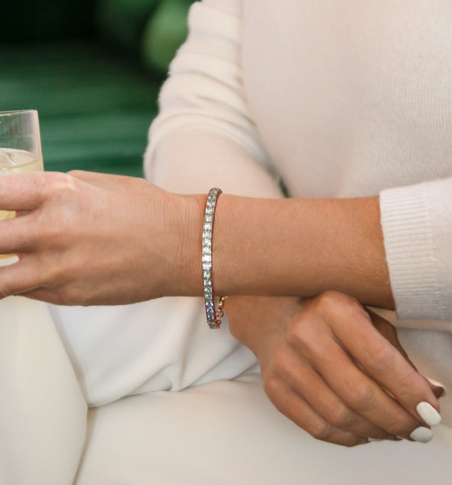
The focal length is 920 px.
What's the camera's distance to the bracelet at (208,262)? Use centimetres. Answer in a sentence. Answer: The bracelet at (208,262) has a depth from the camera of 47.7 centimetres.
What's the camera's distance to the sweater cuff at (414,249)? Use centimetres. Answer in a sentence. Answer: The sweater cuff at (414,249) has a depth from the camera of 45.6 centimetres.
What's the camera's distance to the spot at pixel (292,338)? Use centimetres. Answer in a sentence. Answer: The spot at pixel (292,338) has a depth from the camera of 48.4 centimetres.
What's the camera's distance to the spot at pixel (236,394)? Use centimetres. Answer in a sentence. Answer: The spot at pixel (236,394) has a depth from the camera of 53.8 centimetres.
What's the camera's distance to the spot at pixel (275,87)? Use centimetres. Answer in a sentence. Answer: The spot at pixel (275,87) has a depth from the camera of 59.8 centimetres.
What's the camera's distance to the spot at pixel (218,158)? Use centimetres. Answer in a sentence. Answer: The spot at pixel (218,158) has a depth from the camera of 62.4 centimetres.
